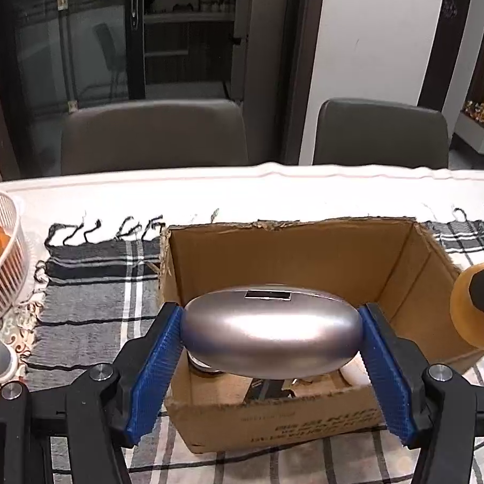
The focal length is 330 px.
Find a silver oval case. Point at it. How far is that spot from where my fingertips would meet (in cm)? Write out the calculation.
Where the fingertips would meet: at (269, 310), depth ≈ 13.1 cm
Silver oval case: at (270, 334), depth ≈ 9.6 cm
Forward = object depth - fingertip depth = 9.6 - 13.1 = -3.5 cm
Right of the fingertips ≈ 0.0 cm
Down from the fingertips ≈ -0.2 cm
Straight-line distance = sqrt(forward^2 + right^2 + down^2) = sqrt((-3.5)^2 + 0.0^2 + (-0.2)^2) = 3.5 cm
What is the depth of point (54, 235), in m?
0.43
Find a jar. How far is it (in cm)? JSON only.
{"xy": [463, 310], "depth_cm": 13.2}
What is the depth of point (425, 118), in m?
0.72
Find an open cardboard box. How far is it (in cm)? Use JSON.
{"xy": [311, 251], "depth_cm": 29.4}
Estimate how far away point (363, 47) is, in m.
1.26
